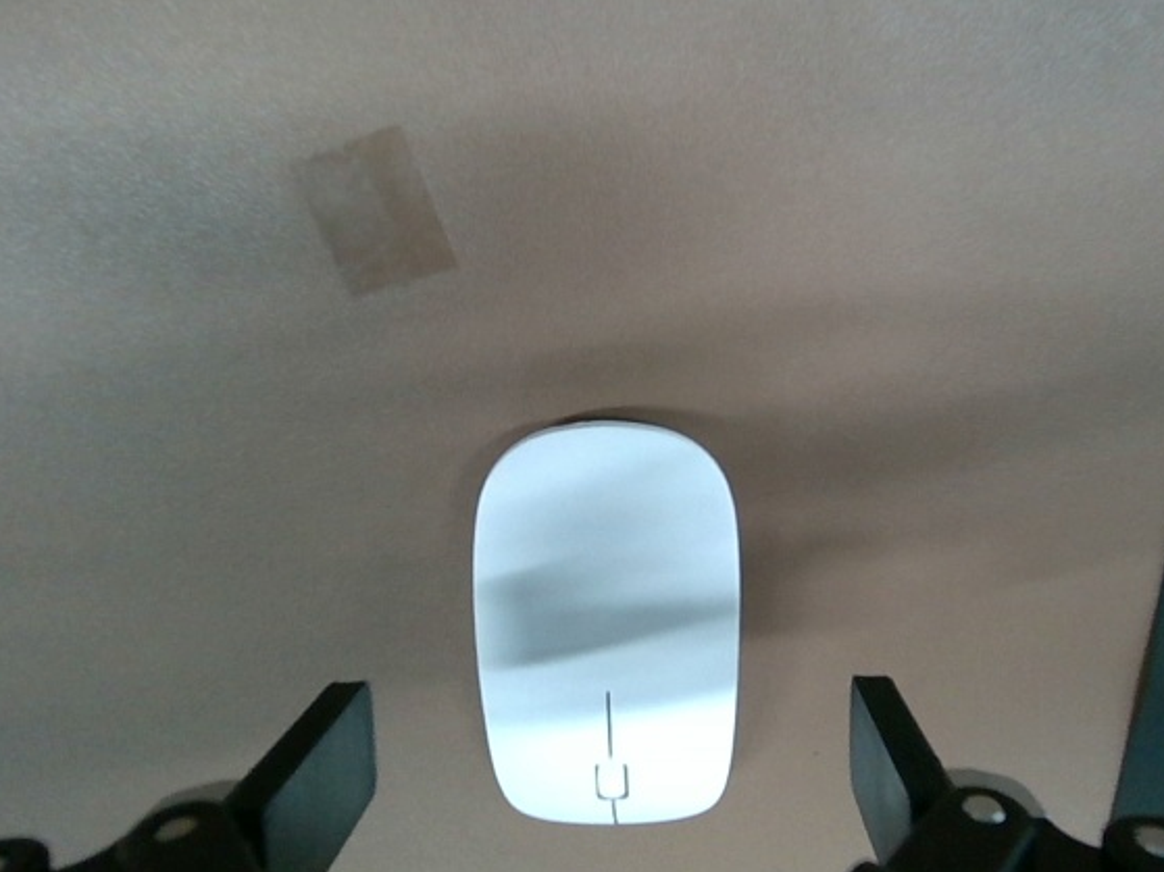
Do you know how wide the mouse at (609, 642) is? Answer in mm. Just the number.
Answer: 61
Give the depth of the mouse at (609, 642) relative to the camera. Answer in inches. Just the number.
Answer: 7.3
